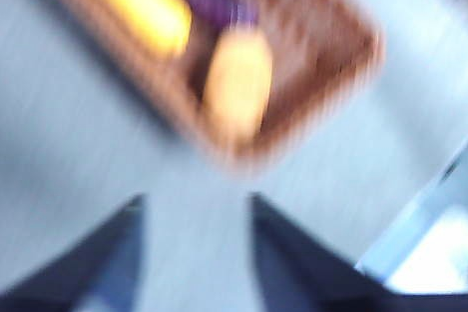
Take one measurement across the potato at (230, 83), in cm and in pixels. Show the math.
Real span ≈ 6.9 cm
Opposite edges: (205, 78), (269, 91)
Span in the image = √((269 - 205)² + (91 - 78)²) = 65 px
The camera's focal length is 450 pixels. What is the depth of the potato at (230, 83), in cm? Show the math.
Distance = focal length × real span / span in the image = 450 × 6.9 / 65 = 47.8 cm
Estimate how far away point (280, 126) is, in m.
0.461
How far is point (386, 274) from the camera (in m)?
0.481
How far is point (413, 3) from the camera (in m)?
0.747
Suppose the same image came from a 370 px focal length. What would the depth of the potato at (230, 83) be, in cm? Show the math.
Distance = focal length × real span / span in the image = 370 × 6.9 / 65 = 39.3 cm
